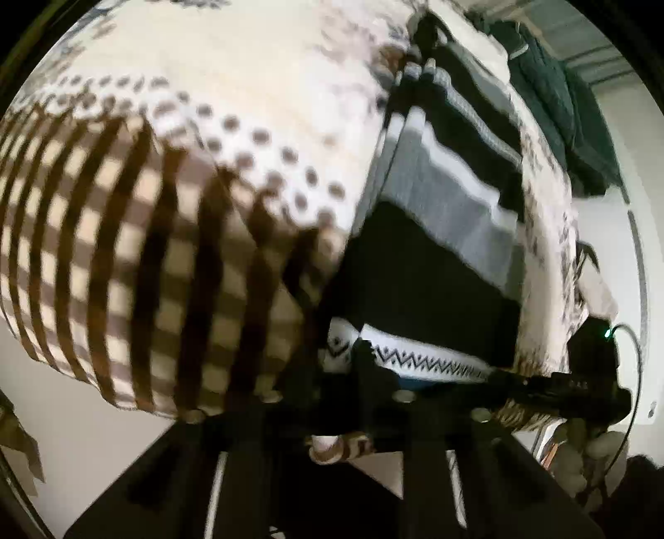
Next, the distance between the zigzag hem @ (429, 362) and the spot at (414, 253).
7.9 cm.
Distance of the spot at (414, 253) from the lens?
16.9 cm.
Which is closest to the camera between the spot at (159, 316) and the zigzag hem @ (429, 362)?
The spot at (159, 316).
Checking: how far is the spot at (528, 241) from the spot at (130, 182)?
46.2 cm.
In this picture, how far from the camera is the spot at (369, 82)?
18.5 cm.
What is the depth value of the spot at (130, 182)?
9.8 cm.
Find out if the spot at (238, 316) is farther than 6 cm from the camera
Return a boolean.
True
Based on this photo, what's the distance between the spot at (159, 316) and the spot at (238, 316)?
4.4 cm.
